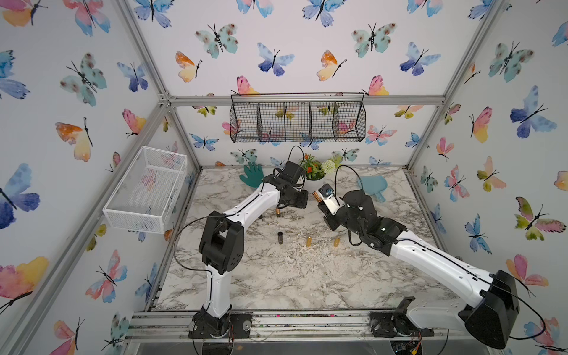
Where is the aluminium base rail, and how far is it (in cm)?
(144, 325), 76.3 cm
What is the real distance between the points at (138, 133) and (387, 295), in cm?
108.4
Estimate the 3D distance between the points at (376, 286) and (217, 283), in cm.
59.1
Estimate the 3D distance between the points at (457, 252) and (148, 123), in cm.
137.0
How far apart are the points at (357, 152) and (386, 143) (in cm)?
15.4
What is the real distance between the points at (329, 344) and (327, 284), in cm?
18.6
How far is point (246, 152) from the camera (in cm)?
120.8
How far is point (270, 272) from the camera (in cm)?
87.6
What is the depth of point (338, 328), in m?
0.756
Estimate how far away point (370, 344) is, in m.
0.722
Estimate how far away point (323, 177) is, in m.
1.035
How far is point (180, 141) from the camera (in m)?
1.087
